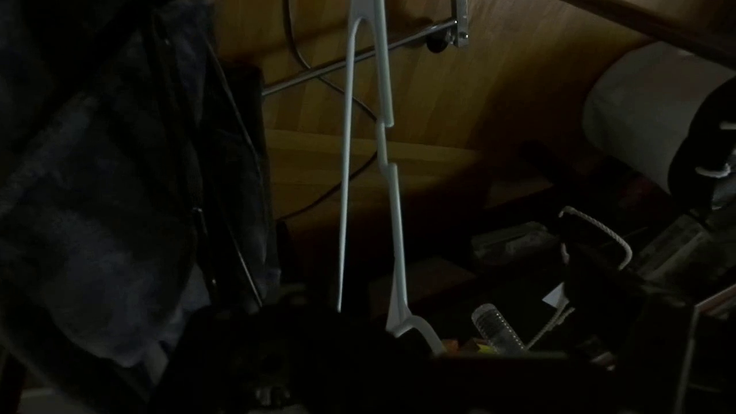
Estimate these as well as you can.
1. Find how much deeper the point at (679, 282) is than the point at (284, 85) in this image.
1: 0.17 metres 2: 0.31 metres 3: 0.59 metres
3: 0.59 metres
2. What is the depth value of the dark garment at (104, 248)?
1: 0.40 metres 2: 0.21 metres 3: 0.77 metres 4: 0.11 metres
2: 0.21 metres
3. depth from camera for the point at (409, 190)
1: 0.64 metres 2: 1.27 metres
2: 1.27 metres
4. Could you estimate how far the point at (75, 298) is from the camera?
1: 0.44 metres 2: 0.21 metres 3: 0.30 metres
2: 0.21 metres
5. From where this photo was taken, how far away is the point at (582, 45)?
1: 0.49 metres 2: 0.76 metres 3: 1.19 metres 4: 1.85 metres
3: 1.19 metres
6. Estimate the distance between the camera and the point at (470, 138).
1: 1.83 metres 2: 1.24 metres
2: 1.24 metres
